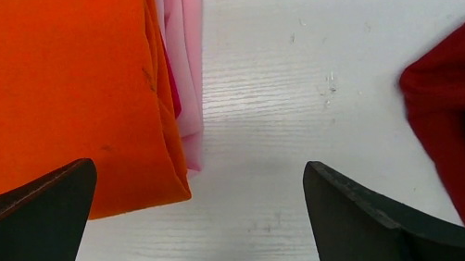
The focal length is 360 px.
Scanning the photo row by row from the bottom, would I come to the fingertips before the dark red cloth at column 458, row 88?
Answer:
yes
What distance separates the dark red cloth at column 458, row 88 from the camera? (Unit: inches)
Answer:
about 8.9 in
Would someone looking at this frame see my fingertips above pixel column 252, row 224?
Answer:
yes
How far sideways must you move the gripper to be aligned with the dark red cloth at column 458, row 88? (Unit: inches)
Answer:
right: 6.3 in
